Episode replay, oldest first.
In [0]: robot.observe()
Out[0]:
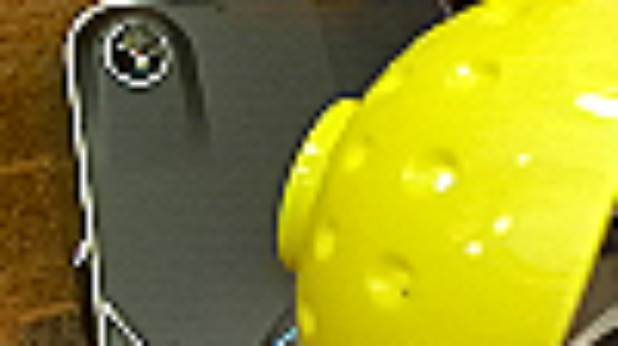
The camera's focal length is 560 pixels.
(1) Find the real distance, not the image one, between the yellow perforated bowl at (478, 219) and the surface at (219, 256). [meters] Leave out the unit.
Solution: 0.387
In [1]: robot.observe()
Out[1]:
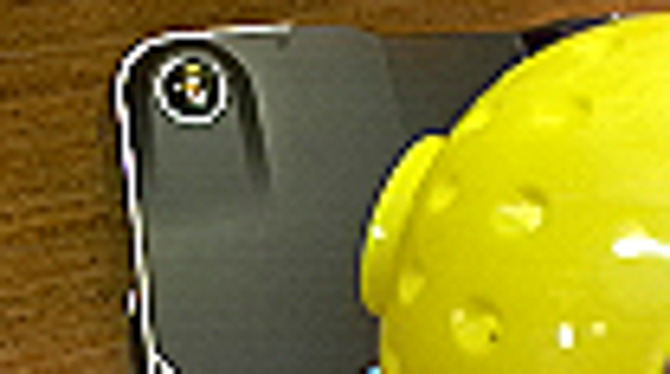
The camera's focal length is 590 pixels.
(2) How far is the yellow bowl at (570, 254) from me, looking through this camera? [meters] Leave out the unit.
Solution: 0.109
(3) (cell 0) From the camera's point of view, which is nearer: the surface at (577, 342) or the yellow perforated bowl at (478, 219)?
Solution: yellow perforated bowl at (478, 219)
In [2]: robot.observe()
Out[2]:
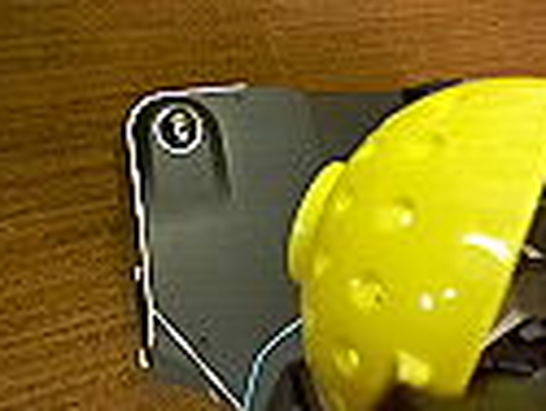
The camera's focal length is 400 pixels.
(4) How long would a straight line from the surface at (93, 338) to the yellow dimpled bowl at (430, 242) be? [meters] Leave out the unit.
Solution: 0.692
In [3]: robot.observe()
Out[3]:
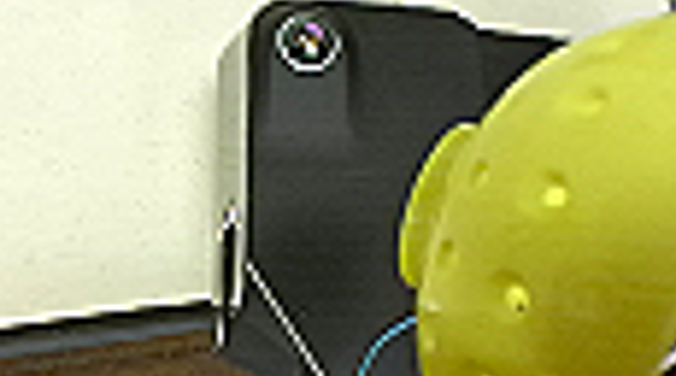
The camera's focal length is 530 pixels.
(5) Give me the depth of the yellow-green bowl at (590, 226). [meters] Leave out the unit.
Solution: 0.094
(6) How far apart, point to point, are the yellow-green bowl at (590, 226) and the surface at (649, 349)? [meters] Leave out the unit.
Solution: 0.023
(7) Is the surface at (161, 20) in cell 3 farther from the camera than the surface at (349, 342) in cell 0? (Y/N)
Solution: Y
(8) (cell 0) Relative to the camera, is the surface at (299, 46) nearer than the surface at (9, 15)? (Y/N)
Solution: Y
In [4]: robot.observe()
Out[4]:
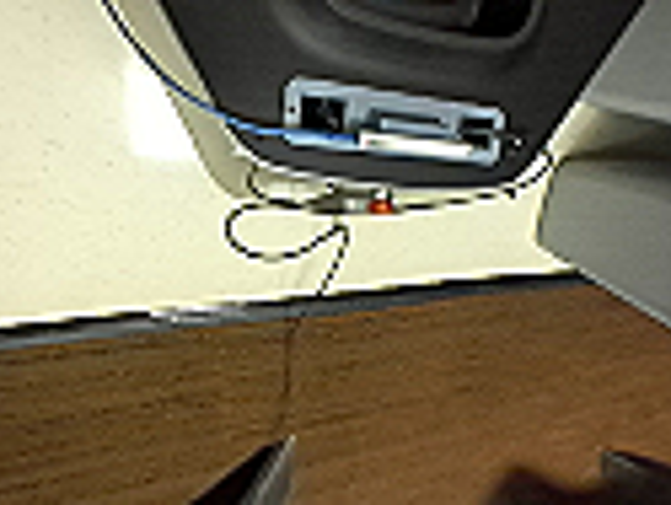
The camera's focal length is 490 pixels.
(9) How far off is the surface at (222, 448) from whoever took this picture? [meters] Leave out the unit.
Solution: 0.948
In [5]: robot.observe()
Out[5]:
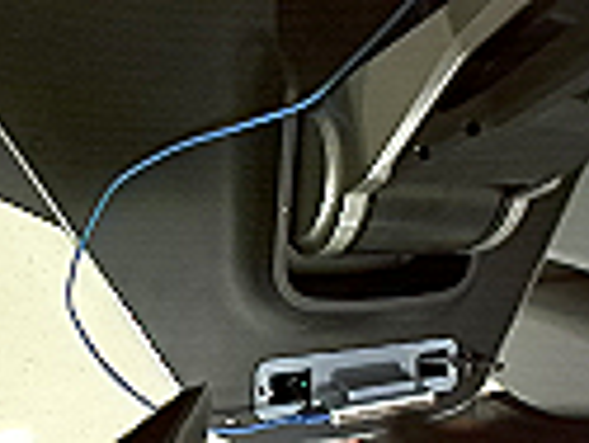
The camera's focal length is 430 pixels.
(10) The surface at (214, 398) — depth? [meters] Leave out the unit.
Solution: 0.346
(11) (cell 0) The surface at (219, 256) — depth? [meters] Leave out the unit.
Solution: 0.450
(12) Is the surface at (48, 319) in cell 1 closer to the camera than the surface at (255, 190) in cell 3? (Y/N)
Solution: N
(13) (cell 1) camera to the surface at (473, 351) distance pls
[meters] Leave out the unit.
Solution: 0.119
